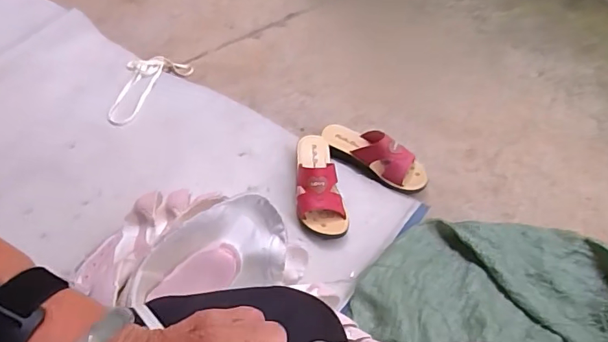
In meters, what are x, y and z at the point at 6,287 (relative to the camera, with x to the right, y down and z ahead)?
(-0.155, 0.061, 0.248)

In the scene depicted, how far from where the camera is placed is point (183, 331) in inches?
10.59

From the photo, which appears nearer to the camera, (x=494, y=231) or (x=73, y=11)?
(x=494, y=231)

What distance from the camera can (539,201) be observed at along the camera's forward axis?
916mm

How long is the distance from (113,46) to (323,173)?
0.697m

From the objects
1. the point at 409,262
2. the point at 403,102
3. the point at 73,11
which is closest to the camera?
the point at 409,262

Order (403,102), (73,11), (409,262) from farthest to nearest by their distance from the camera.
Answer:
1. (73,11)
2. (403,102)
3. (409,262)

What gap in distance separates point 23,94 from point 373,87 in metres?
0.806

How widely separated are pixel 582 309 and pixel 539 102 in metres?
0.520

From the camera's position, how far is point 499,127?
3.429ft

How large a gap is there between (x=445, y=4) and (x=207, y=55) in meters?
0.728

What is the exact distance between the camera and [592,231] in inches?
34.29

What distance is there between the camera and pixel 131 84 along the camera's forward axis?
3.594ft

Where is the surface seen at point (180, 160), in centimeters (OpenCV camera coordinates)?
(-24.8, -2.0, 95.5)

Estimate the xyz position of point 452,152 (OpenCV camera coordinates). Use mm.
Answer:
(312, -39, 1001)

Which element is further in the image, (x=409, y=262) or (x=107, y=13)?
(x=107, y=13)

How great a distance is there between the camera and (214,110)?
3.429ft

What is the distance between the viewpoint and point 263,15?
4.391ft

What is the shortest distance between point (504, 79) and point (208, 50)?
0.756 m

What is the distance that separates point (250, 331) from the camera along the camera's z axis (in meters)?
0.274

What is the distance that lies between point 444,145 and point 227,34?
0.643m

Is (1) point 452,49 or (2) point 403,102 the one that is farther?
(1) point 452,49

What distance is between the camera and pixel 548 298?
0.772 metres
